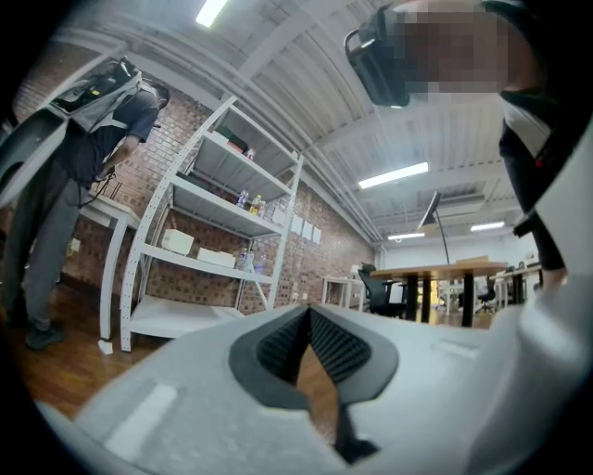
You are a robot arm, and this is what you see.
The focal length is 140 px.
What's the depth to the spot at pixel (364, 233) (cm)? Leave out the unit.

428.2

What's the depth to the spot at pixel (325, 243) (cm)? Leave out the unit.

259.8

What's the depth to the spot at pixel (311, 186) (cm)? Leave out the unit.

254.2

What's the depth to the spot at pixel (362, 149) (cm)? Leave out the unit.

206.7

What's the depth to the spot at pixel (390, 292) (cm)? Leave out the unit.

131.8

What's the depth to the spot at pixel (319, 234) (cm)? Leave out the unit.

248.9

